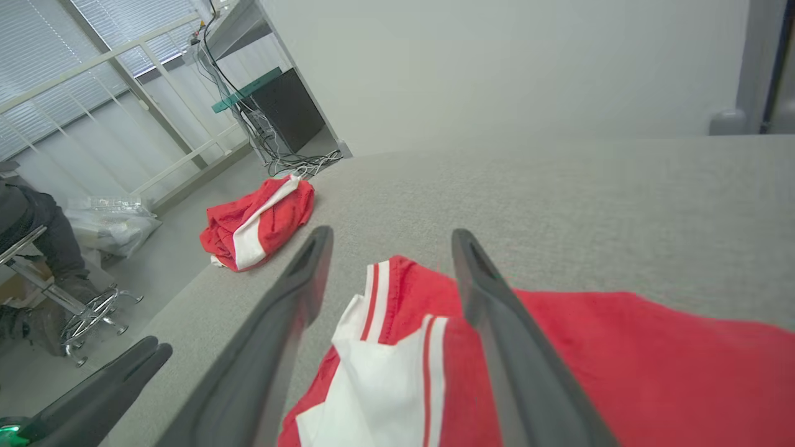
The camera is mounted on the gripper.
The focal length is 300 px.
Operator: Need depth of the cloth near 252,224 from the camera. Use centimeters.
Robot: 36.7 centimeters
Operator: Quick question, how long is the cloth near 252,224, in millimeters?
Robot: 160 millimeters
